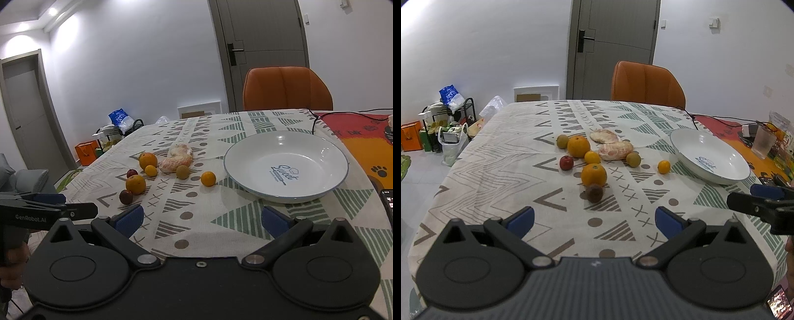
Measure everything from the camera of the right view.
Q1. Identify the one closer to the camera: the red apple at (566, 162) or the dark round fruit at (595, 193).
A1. The dark round fruit.

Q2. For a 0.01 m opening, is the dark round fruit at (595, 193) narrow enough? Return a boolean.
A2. False

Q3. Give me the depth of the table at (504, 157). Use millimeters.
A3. About 305 mm.

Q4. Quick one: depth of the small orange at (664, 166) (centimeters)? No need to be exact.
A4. About 31 cm.

